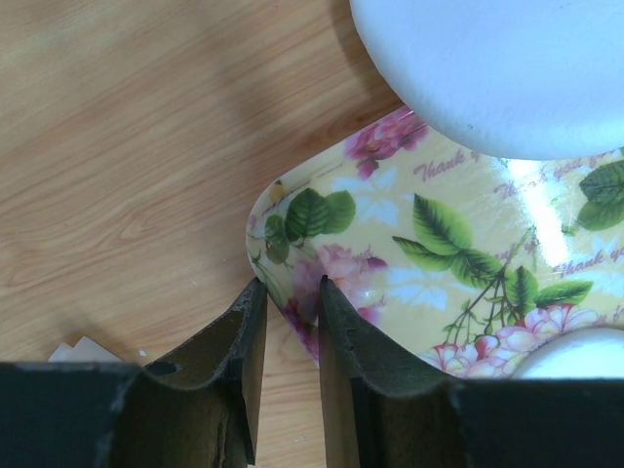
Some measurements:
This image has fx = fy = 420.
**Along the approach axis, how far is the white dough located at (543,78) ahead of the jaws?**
6 millimetres

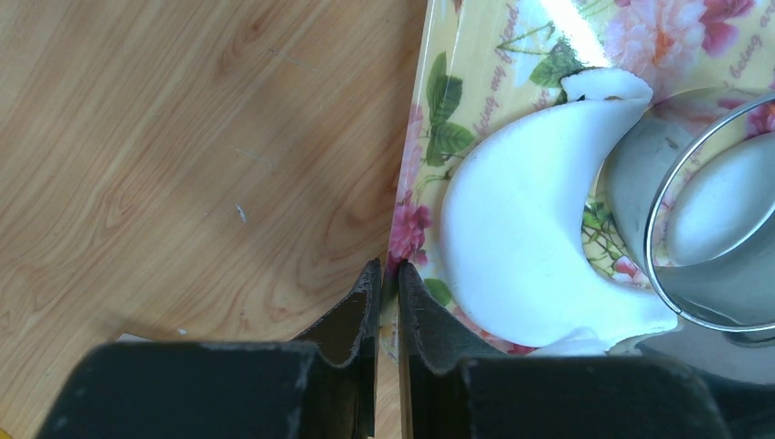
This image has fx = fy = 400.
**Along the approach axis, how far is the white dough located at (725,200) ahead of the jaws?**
11 millimetres

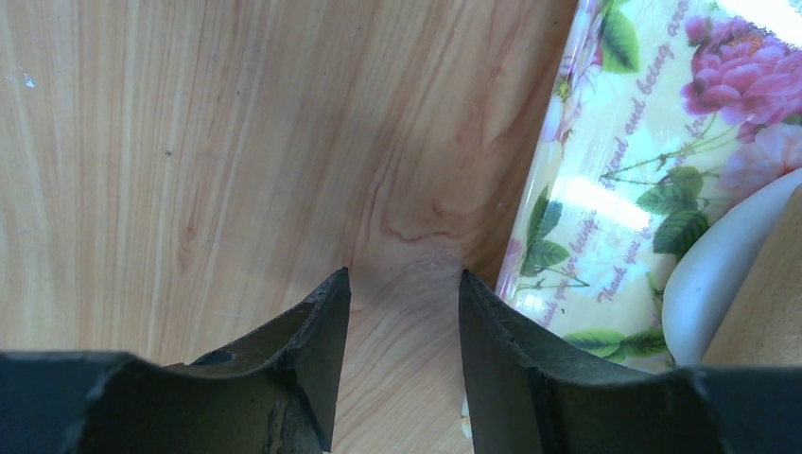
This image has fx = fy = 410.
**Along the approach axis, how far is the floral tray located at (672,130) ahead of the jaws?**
14 millimetres

